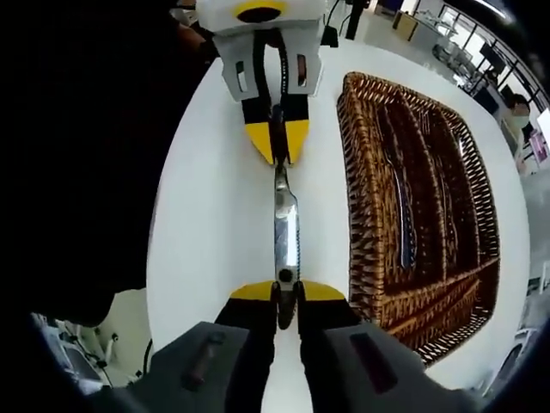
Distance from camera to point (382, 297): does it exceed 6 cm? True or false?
true
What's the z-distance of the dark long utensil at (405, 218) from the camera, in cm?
~16.9 cm
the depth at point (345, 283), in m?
~0.158 m
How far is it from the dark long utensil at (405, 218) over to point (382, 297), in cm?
~10.3 cm
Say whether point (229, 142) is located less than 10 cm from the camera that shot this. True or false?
false
